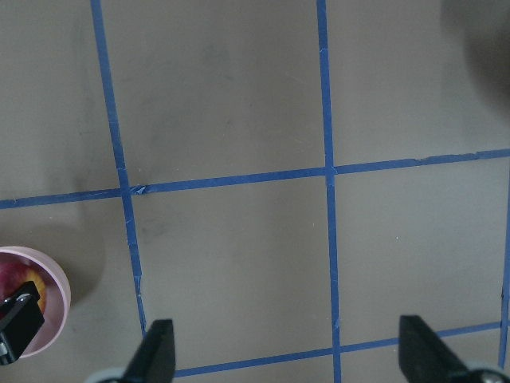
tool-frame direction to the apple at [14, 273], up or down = down
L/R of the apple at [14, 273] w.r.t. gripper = left
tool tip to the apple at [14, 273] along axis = 21.0 cm
